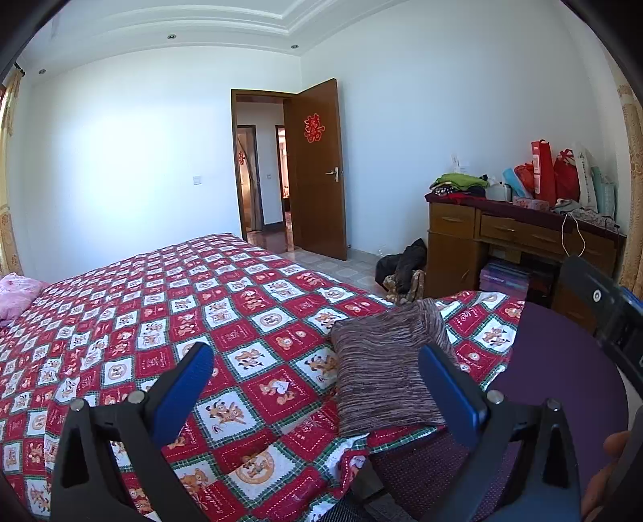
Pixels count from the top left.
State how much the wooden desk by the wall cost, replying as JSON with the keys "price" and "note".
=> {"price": null, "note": "The photo can't show what the desk cost."}
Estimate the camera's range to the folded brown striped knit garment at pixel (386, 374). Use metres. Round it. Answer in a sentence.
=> The folded brown striped knit garment at pixel (386, 374) lies at roughly 0.31 m from the camera.
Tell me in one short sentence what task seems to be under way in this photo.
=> Someone seems to be using grippers to handle or fold a striped grey-brown garment on a bed.
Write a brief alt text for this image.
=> Grippers near a garment on a patterned bed
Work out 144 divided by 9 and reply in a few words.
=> It is 16
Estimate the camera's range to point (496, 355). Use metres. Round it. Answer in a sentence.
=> From where the picture was taken, point (496, 355) is about 0.33 m away.
